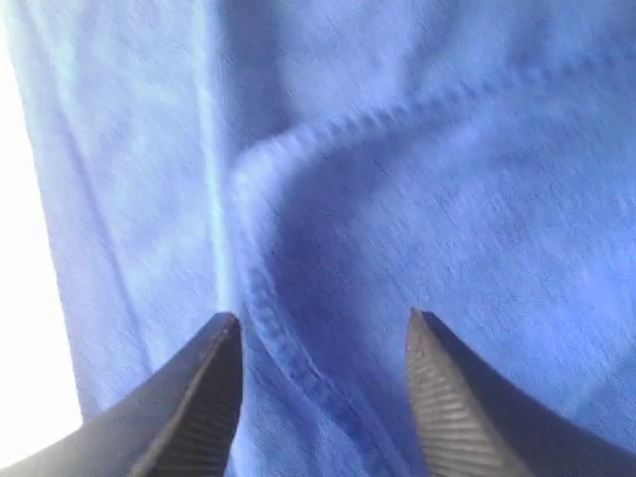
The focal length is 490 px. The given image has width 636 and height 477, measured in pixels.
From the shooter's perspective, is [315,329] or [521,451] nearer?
[521,451]

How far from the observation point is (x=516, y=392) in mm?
81

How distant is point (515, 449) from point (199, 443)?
0.057m

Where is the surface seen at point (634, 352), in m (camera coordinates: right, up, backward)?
(0.086, -0.037, -0.134)

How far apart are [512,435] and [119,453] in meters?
0.053

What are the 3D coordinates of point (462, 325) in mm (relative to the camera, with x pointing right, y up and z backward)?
(43, -32, -145)

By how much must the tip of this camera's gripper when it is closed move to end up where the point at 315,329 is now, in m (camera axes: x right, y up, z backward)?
(-0.002, -0.004, -0.034)

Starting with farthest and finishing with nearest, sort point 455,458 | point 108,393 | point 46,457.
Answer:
1. point 108,393
2. point 455,458
3. point 46,457

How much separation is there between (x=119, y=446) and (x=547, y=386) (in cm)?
12.0

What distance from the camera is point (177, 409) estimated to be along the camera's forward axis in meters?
0.080

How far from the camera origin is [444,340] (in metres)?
0.099

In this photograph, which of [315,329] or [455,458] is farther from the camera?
[315,329]

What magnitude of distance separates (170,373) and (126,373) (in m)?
0.109

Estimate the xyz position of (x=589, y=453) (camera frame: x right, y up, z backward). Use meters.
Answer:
(0.035, -0.030, -0.063)

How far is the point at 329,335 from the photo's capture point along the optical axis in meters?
0.154

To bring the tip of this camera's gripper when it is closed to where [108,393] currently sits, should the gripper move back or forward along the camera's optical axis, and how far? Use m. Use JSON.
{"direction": "forward", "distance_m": 0.068}

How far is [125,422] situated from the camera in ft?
0.239

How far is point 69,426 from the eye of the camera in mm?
197

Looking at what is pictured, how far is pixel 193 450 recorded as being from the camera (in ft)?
0.294

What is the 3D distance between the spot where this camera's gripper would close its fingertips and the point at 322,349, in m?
0.036

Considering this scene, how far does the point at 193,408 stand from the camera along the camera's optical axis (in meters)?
0.089

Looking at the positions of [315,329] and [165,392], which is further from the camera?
[315,329]

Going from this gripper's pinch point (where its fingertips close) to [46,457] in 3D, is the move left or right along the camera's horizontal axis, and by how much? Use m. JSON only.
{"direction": "left", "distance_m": 0.036}

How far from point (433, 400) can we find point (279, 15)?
0.377 ft

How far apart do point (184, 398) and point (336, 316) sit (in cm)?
7.5

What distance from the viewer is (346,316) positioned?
154 millimetres

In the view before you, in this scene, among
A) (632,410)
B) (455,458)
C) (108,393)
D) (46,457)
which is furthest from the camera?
(108,393)
